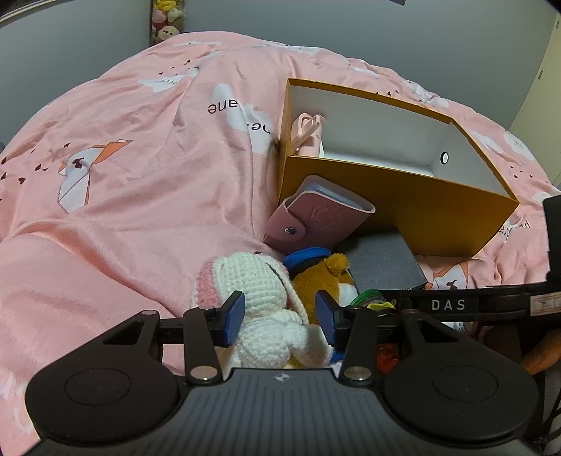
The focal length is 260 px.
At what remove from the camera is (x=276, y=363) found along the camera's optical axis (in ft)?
0.451

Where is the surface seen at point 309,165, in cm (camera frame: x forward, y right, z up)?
(20.8, 2.2, 5.5)

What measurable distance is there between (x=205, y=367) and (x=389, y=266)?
207mm

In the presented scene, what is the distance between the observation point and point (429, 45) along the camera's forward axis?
140.3 centimetres

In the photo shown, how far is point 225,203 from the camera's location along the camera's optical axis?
282 mm

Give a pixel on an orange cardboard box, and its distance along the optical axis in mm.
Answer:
(414,207), 238 mm

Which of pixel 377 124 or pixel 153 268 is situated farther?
pixel 377 124

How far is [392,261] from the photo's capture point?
233 millimetres

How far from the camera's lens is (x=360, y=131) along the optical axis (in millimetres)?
395

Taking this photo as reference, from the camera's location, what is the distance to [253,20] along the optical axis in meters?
1.473

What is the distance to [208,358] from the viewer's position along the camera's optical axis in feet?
0.218

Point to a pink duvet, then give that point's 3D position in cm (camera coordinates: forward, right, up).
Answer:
[147,218], at (23.0, -13.1, 1.5)

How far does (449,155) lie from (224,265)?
420mm

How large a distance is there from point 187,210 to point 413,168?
1.288 ft

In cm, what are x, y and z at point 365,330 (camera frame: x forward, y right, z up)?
(8.1, 2.8, -3.3)

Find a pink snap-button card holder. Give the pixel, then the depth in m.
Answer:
(316, 219), 0.226 m

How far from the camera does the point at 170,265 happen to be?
188mm

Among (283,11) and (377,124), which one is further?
(283,11)

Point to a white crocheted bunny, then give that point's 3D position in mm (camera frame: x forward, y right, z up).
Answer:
[259, 302], at (168, -15, -45)

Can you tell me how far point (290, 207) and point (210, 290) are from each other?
96mm
